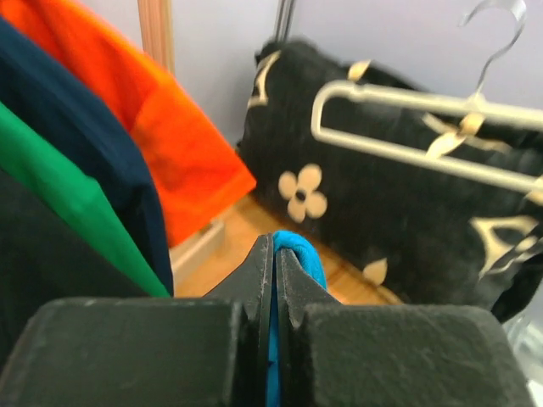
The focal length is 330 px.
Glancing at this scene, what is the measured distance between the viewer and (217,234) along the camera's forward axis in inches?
25.87

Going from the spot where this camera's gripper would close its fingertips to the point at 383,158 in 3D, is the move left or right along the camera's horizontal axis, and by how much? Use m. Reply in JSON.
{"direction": "right", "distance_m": 0.169}

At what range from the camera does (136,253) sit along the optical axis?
10.62 inches

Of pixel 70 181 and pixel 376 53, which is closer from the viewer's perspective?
pixel 70 181

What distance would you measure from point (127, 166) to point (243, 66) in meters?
0.660

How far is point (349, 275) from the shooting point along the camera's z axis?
691mm

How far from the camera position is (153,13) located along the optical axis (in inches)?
16.88

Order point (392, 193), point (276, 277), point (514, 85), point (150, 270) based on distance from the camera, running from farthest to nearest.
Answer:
point (514, 85)
point (392, 193)
point (150, 270)
point (276, 277)

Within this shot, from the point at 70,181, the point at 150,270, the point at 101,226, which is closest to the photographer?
the point at 70,181

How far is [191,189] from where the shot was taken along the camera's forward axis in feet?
1.092

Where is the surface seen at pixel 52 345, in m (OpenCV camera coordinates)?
(-0.021, 0.013, 0.031)

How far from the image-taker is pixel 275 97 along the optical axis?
0.627m

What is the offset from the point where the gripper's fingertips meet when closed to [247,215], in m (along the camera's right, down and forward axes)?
(-0.066, 0.003, 0.608)

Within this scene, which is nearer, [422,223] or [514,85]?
[422,223]

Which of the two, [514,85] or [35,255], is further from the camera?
[514,85]

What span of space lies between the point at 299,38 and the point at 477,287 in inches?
24.07

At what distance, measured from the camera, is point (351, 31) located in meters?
0.712

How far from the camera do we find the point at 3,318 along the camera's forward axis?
0.208 m

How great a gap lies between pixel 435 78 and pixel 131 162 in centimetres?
60.8

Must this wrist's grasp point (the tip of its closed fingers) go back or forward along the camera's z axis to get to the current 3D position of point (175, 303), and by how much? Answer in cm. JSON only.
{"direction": "back", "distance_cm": 11.5}

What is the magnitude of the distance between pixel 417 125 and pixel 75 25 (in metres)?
0.483

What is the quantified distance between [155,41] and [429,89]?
0.510 meters

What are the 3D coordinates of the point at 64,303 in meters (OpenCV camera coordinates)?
(-0.022, 0.010, 0.034)

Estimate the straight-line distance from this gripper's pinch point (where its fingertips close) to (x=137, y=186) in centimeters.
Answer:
15.8

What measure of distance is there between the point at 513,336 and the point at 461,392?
0.817 m

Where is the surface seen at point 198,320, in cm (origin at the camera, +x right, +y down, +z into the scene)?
(-0.8, 1.1, 3.3)

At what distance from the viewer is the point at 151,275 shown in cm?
29.2
